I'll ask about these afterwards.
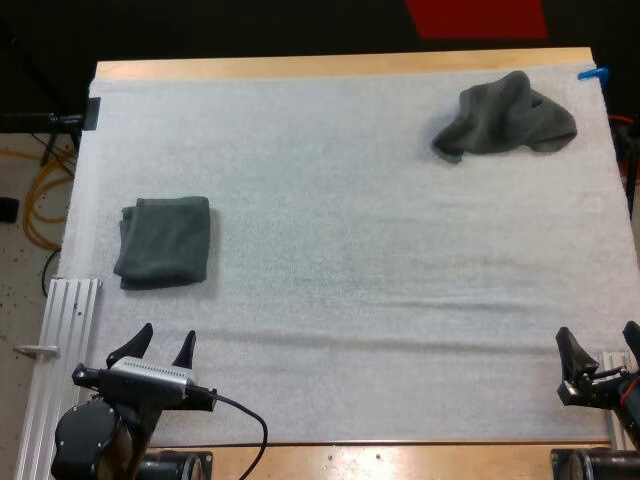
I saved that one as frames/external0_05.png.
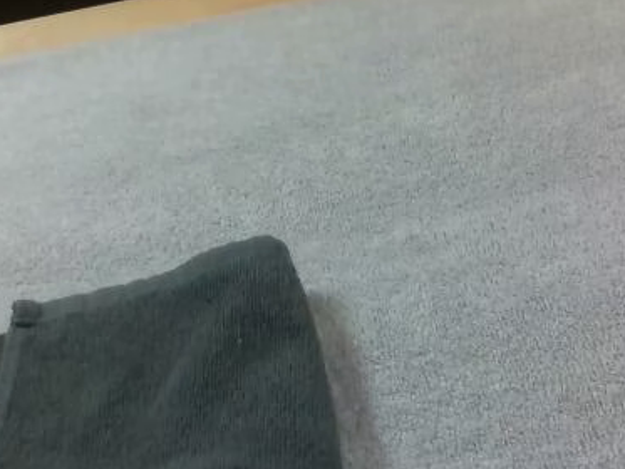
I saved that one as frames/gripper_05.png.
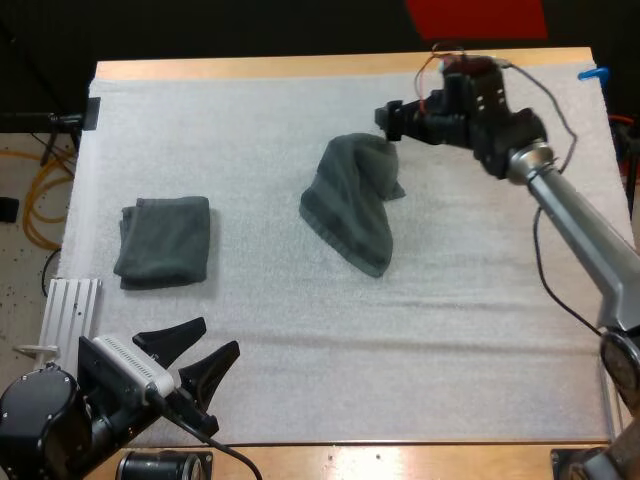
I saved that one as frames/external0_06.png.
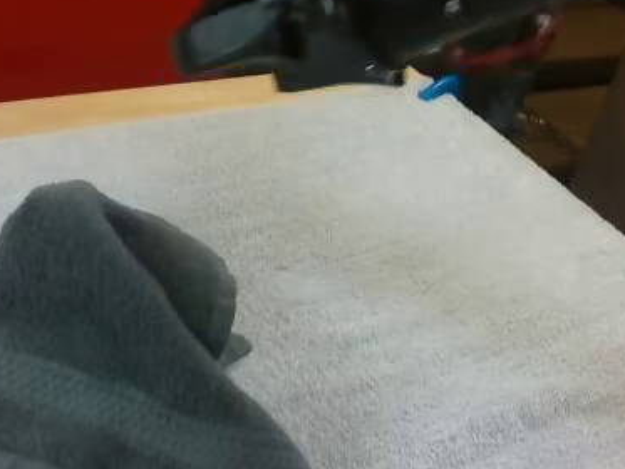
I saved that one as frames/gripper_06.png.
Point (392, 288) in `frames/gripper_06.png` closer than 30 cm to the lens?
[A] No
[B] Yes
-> A
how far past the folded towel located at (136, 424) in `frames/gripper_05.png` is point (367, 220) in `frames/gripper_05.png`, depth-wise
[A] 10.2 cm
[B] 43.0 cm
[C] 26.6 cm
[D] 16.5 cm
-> A
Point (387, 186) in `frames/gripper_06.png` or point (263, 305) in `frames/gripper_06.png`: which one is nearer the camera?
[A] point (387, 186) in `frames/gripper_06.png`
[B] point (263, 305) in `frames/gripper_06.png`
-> B
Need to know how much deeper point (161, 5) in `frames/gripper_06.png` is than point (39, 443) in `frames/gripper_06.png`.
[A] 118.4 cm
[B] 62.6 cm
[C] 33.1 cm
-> B
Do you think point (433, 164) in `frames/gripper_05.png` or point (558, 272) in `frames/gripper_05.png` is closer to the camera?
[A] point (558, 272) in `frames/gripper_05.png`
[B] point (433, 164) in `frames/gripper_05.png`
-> A
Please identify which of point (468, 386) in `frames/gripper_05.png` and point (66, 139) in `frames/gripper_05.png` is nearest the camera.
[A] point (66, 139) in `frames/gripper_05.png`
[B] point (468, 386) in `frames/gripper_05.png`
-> B
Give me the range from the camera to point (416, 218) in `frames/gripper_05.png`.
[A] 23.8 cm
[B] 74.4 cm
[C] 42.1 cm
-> C
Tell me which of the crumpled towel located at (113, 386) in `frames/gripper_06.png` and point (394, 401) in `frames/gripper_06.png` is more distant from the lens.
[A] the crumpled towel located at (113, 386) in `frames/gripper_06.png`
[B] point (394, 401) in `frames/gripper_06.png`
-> B
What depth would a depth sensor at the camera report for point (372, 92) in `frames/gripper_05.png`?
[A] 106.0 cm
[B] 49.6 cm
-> B
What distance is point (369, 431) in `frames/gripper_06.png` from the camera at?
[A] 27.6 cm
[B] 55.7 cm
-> B
